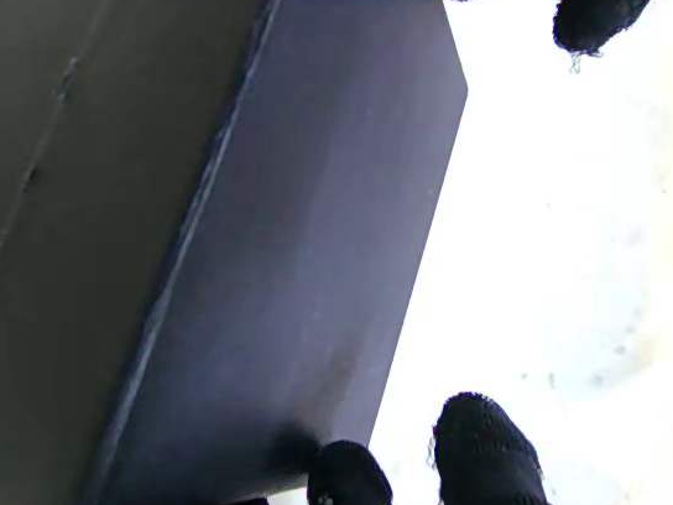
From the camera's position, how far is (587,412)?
0.404 m

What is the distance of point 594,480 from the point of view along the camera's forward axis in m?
0.396

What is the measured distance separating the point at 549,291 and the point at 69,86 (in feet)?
1.233

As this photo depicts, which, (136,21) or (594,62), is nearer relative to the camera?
(136,21)

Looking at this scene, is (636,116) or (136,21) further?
(636,116)

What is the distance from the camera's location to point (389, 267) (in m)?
0.165

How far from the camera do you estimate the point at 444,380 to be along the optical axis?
1.489ft

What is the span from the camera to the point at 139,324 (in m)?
0.087

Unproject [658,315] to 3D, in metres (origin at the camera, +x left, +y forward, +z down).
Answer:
(-0.196, 0.392, 0.038)

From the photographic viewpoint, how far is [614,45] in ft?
1.461

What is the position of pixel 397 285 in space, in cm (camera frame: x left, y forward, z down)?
(-1.6, 17.4, 0.8)

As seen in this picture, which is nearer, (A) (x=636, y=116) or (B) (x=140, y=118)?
(B) (x=140, y=118)

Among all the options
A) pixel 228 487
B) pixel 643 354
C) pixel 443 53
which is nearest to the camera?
pixel 228 487

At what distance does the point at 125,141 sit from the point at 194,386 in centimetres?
3.5

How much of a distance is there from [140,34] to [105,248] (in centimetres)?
3.1

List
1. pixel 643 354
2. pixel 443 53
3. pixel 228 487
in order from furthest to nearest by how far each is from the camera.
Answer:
pixel 643 354 → pixel 443 53 → pixel 228 487

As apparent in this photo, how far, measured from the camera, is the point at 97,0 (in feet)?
0.432

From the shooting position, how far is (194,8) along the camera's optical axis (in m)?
0.097

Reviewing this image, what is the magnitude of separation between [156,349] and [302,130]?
0.137 ft

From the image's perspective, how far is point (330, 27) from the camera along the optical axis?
0.112 meters

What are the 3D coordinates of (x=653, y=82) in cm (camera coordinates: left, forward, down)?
(-21.3, 42.5, -11.4)

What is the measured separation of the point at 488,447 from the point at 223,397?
53mm

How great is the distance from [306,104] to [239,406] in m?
0.049
